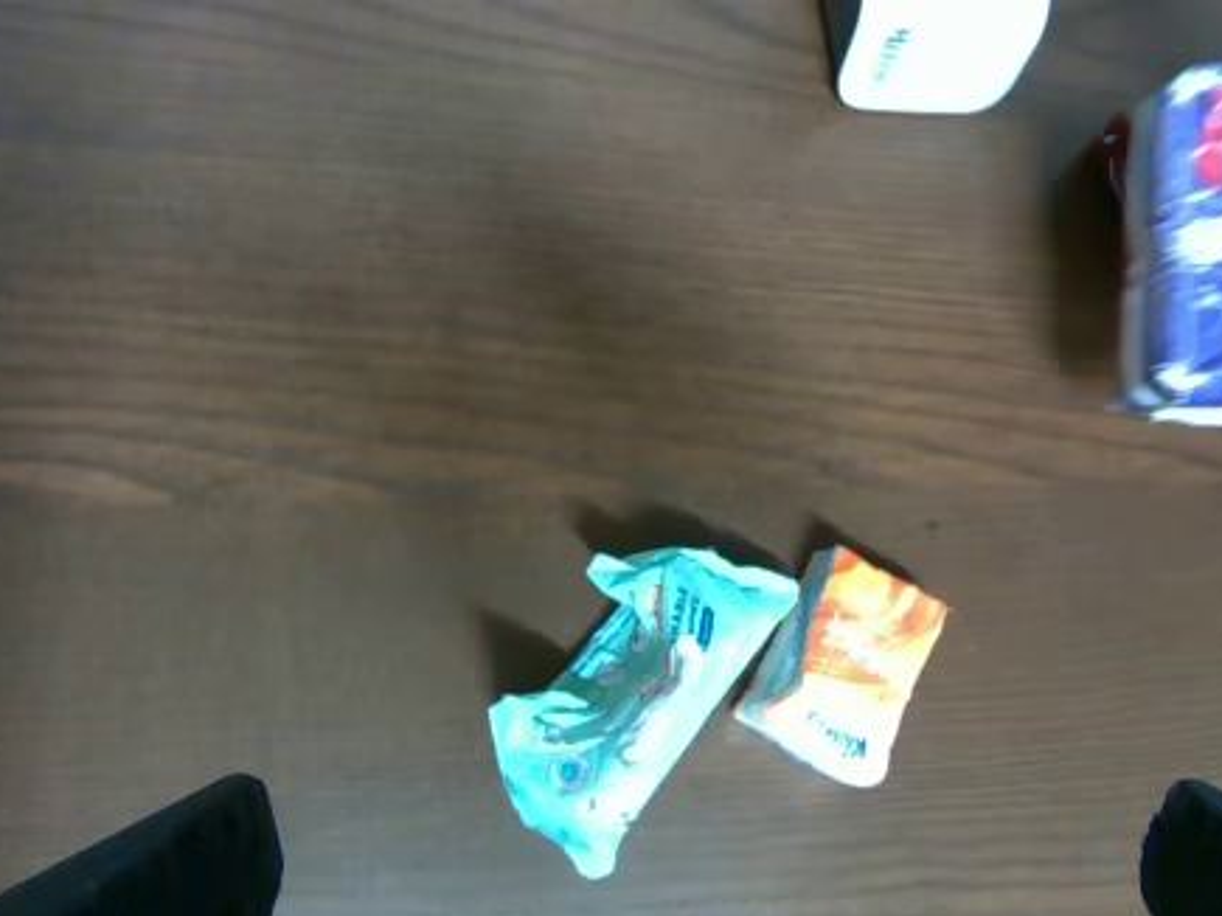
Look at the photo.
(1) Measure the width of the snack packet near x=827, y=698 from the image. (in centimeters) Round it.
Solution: Roughly 5 cm.
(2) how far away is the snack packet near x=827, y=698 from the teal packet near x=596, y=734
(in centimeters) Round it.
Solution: It's about 8 cm.
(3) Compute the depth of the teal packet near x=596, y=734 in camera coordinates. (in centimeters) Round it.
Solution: Approximately 30 cm.
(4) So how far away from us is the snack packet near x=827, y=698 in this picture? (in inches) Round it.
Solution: Approximately 13 in.
